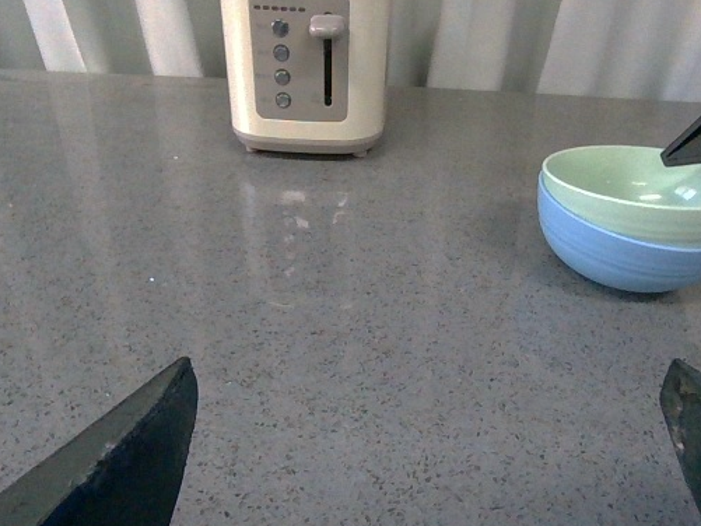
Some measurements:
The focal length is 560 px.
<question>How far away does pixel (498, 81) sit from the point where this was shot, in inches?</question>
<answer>30.3 in</answer>
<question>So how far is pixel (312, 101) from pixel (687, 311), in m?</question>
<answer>0.346 m</answer>
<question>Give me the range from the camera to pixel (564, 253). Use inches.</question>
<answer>14.5 in</answer>
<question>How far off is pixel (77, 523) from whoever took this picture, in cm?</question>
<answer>6.7 cm</answer>
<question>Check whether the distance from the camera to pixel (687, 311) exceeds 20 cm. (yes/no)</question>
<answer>Yes</answer>
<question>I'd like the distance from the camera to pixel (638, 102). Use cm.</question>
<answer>75.7 cm</answer>
